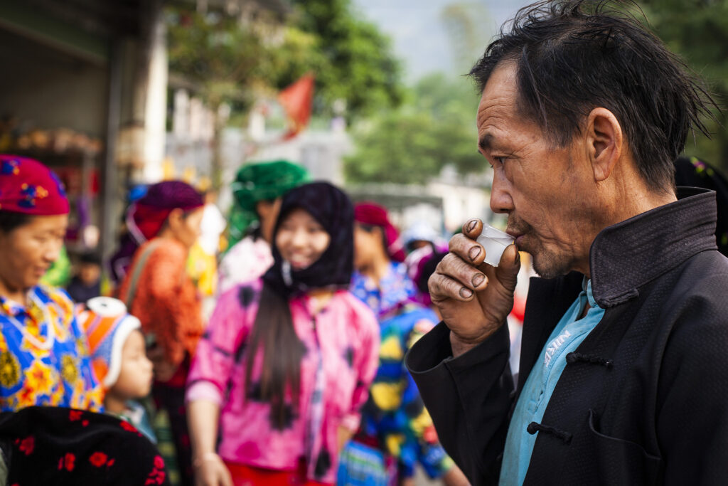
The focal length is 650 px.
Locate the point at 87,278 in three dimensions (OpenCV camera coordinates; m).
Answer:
(-3.05, 0.39, 7.21)

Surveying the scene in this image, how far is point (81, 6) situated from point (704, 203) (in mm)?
8283

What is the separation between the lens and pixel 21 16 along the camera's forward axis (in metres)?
6.91

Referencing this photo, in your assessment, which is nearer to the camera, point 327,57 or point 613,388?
point 613,388

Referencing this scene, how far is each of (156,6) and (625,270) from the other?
834cm

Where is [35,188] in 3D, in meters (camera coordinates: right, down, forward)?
(-1.21, -0.20, 2.41)

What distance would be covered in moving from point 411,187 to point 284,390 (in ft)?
96.7

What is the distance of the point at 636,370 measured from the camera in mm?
1100

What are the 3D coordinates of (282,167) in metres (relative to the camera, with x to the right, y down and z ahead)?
(-0.54, -0.50, 4.29)

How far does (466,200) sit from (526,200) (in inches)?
1296

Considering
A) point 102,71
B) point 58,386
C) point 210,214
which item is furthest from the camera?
point 102,71

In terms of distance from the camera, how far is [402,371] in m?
3.29

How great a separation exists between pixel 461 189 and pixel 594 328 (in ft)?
111

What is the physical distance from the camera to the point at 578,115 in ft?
4.02

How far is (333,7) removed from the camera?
22.6 meters

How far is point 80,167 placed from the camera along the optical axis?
8805 millimetres

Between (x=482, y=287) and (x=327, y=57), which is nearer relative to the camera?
(x=482, y=287)

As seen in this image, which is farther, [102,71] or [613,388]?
[102,71]

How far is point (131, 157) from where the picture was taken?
8742 millimetres

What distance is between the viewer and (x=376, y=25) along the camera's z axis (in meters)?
24.8

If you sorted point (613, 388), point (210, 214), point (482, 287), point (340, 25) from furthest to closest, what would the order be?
point (340, 25), point (210, 214), point (482, 287), point (613, 388)

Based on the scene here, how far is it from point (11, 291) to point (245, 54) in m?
10.1

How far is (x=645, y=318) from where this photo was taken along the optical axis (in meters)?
1.15
